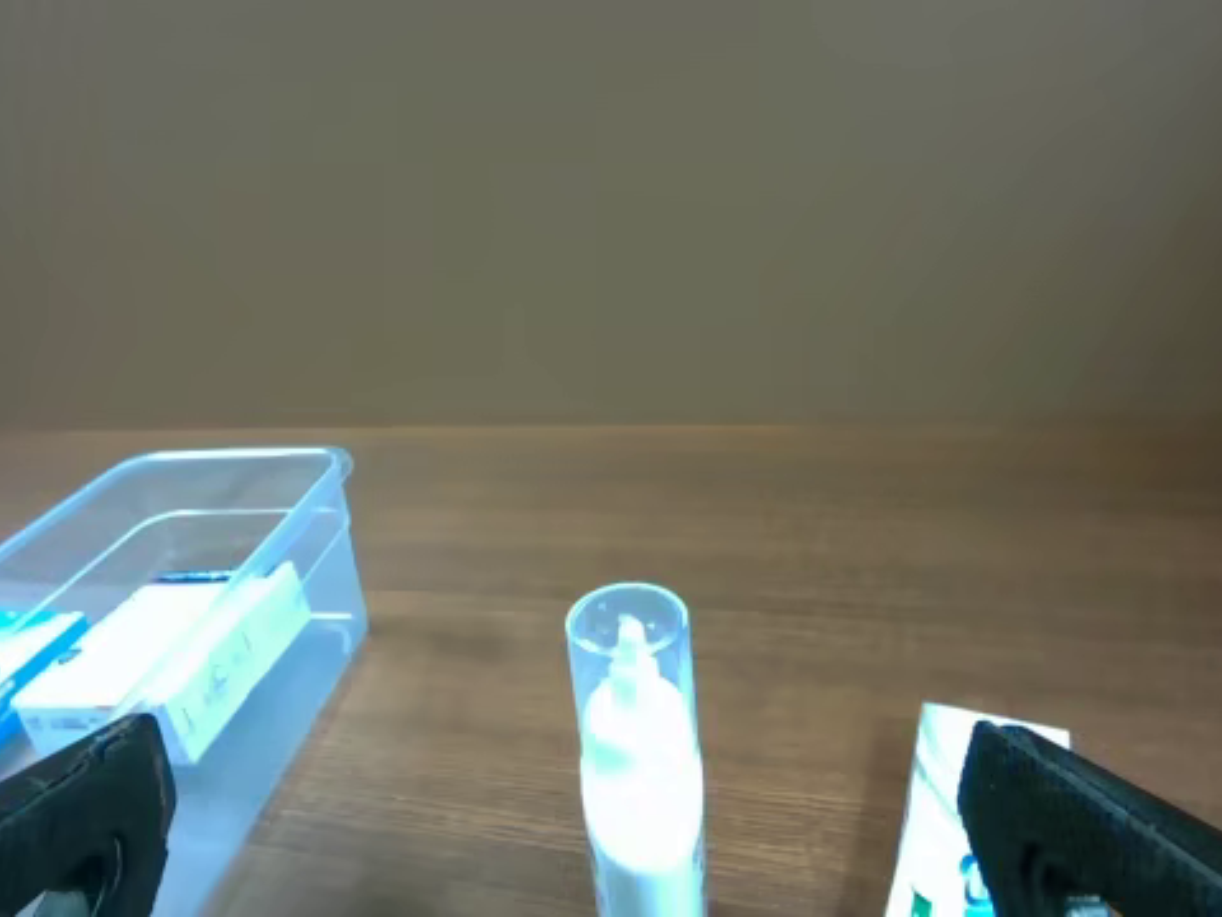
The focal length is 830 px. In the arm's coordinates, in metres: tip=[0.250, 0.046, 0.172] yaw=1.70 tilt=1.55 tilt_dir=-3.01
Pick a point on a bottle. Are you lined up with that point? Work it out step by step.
Bottle: at (655, 724)
Spot straight below the gripper: below the image
Error right in the image ≈ 0.009 m
Error up in the image ≈ 0.076 m
Image right, in the arm's axes = (cos(yaw), sin(yaw)) = (cos(1.70), sin(1.70)) = (-0.129, 0.992)
Image up, in the arm's axes = (-sin(yaw), cos(yaw)) = (-0.992, -0.129)
Move = error right · image right + error up · image up = 0.009 · (-0.129, 0.992) + 0.076 · (-0.992, -0.129) = (-0.077, -0.001) m
New position = tip + move = (0.250, 0.046) + (-0.077, -0.001) = (0.173, 0.045) m
Distance to move = √((-0.077)² + (-0.001)²) = 0.077 m
Lined up (within 0.02 m)? 0.077 ≥ 0.02, so no
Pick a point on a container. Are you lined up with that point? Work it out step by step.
Container: at (230, 513)
Spot straight below the gripper: below the image
Error right in the image ≈ -0.197 m
Error up in the image ≈ 0.294 m
Image right, in the arm's axes = (cos(yaw), sin(yaw)) = (cos(1.70), sin(1.70)) = (-0.129, 0.992)
Image up, in the arm's axes = (-sin(yaw), cos(yaw)) = (-0.992, -0.129)
Move = error right · image right + error up · image up = -0.197 · (-0.129, 0.992) + 0.294 · (-0.992, -0.129) = (-0.266, -0.233) m
New position = tip + move = (0.250, 0.046) + (-0.266, -0.233) = (-0.016, -0.187) m
Distance to move = √((-0.266)² + (-0.233)²) = 0.354 m
Lined up (within 0.02 m)? 0.354 ≥ 0.02, so no
